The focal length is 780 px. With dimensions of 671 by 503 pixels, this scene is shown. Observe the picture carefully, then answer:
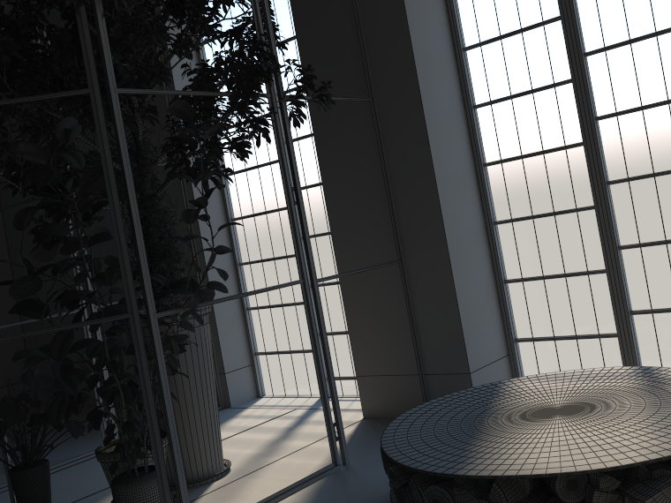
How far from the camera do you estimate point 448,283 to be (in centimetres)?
519

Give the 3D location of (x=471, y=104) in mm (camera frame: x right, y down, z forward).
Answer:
(963, -1044, 5504)

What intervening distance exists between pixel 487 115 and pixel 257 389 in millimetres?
3449

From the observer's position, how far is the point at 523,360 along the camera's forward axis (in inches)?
218

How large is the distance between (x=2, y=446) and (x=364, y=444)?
7.07 ft

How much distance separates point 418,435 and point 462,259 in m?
1.82

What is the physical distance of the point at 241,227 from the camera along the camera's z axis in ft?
23.9

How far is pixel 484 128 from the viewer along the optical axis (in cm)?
550

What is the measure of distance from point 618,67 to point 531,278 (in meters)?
1.51

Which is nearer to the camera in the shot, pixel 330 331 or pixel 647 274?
pixel 647 274

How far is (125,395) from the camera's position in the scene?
4587 mm

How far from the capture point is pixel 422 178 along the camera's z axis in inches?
205

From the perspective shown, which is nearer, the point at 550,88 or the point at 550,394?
the point at 550,394

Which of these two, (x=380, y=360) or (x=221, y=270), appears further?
(x=380, y=360)

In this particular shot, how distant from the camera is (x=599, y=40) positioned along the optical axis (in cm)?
488

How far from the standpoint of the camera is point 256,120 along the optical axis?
186 inches

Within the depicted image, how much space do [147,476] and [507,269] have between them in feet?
9.12

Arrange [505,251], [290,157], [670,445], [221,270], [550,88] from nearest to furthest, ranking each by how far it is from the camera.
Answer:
[670,445]
[221,270]
[290,157]
[550,88]
[505,251]

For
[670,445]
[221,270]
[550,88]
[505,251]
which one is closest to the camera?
[670,445]

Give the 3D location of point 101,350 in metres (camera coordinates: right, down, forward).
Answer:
(-1.31, 0.56, 4.47)

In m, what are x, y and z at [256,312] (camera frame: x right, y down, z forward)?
(-0.73, 0.57, 7.29)

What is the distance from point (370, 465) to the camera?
4.64 meters

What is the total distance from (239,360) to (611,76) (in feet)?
13.6
